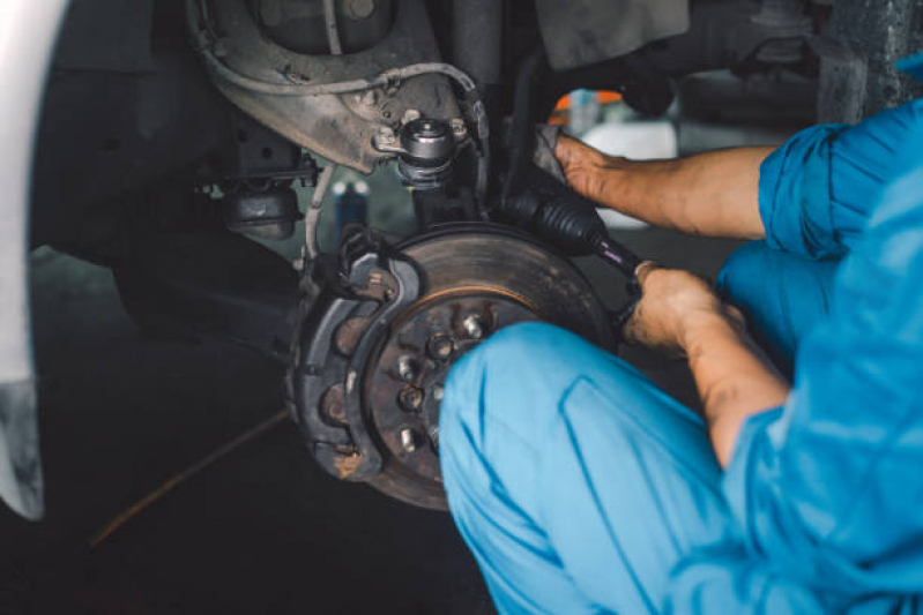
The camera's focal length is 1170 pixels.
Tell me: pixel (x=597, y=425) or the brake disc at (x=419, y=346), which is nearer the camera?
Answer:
pixel (x=597, y=425)
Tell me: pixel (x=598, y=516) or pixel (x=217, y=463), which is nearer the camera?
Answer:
pixel (x=598, y=516)
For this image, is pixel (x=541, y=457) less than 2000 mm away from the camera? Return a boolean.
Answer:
true
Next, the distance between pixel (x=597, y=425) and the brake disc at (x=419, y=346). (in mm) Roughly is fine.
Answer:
283
